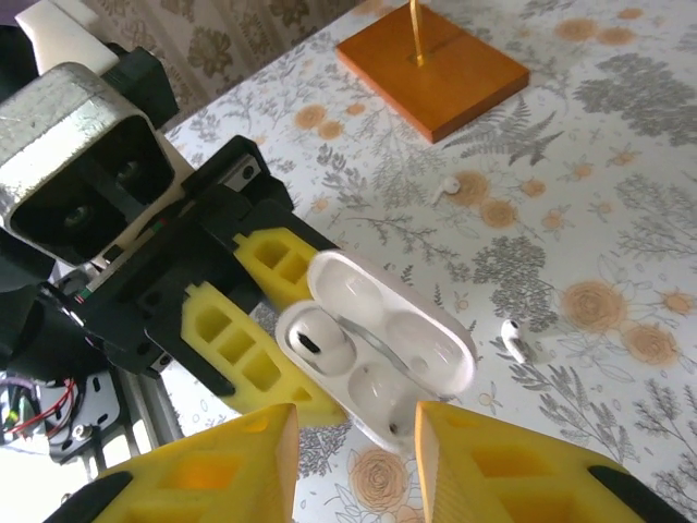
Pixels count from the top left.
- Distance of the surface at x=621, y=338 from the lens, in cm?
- 29.1 cm
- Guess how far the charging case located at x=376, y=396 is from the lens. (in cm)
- 12.7 cm
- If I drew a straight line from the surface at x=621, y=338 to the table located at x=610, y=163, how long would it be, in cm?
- 15.9 cm
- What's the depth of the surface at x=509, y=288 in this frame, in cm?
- 33.1 cm
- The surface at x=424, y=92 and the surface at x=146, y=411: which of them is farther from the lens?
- the surface at x=424, y=92
